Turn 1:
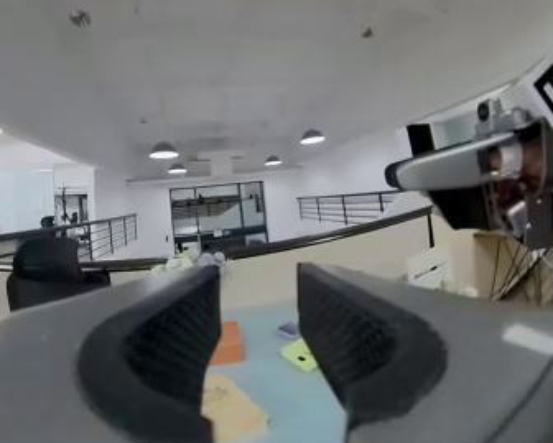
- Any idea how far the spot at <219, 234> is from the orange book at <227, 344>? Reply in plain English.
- About 7.00 meters.
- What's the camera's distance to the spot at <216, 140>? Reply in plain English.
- 6.37 meters.
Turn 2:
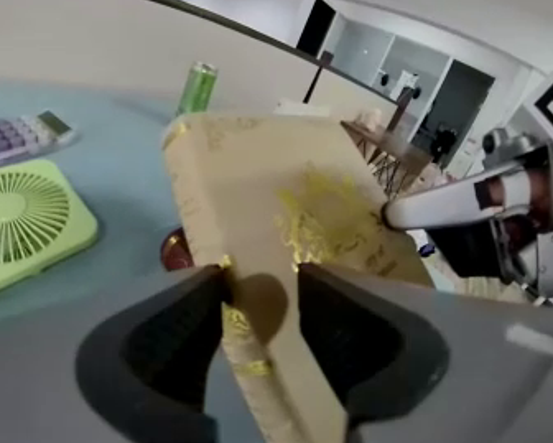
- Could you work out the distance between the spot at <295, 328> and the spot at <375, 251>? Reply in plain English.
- My estimate is 0.08 meters.
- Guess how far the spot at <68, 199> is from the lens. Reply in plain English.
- That's 0.19 meters.
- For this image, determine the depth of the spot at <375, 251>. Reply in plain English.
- The depth is 0.17 meters.
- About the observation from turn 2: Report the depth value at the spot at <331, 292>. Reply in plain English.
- That's 0.09 meters.
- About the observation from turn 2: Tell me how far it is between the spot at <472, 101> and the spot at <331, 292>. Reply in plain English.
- Just about 5.42 meters.
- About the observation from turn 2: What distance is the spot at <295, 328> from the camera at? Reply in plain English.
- The depth is 0.12 meters.
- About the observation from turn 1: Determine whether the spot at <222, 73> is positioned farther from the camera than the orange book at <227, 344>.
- yes
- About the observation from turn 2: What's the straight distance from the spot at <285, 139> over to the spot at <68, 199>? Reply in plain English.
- ~0.21 meters
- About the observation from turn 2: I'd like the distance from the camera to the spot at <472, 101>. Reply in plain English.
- Approximately 3.56 meters.
